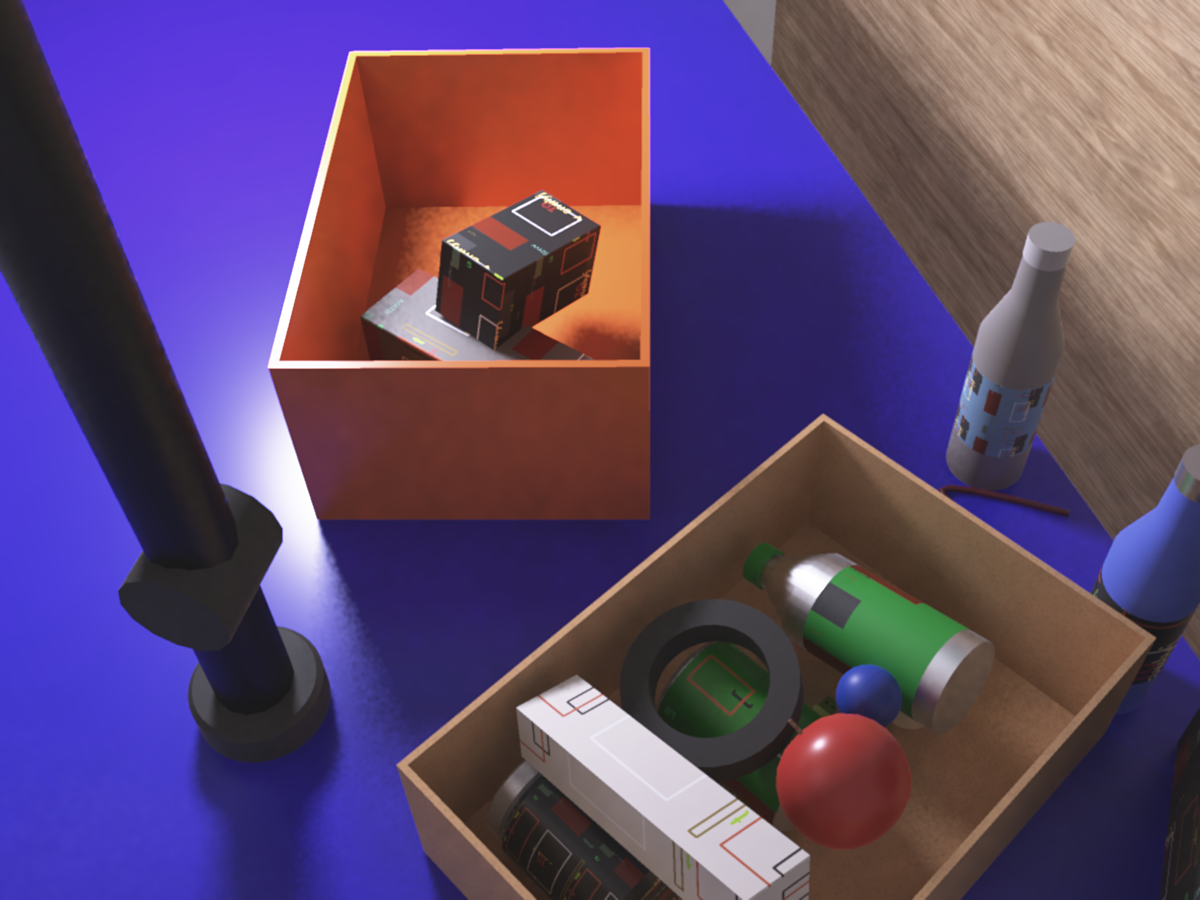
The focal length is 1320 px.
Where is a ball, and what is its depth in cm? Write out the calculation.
Location: (869, 694)
Edge pixels: (839, 683), (901, 702)
Span in pixels = sqrt((901 - 839)**2 + (702 - 683)**2) = 65 px
Physical span ~ 3.8 cm
Distance = focal length * physical span / span in pixels = 1320 * 3.8 / 65 = 77.2 cm
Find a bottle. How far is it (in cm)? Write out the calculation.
Location: (875, 631)
Edge pixels: (746, 560), (977, 696)
Span in pixels = sqrt((977 - 746)**2 + (696 - 560)**2) = 268 px
Physical span ~ 17.5 cm
Distance = focal length * physical span / span in pixels = 1320 * 17.5 / 268 = 86.2 cm
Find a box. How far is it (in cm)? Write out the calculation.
Location: (516, 268)
Edge pixels: (438, 312), (592, 221)
Span in pixels = sqrt((592 - 438)**2 + (312 - 221)**2) = 179 px
Physical span ~ 14.5 cm
Distance = focal length * physical span / span in pixels = 1320 * 14.5 / 179 = 106.9 cm
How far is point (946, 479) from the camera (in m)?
1.03
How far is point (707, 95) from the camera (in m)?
1.37
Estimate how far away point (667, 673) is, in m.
0.93
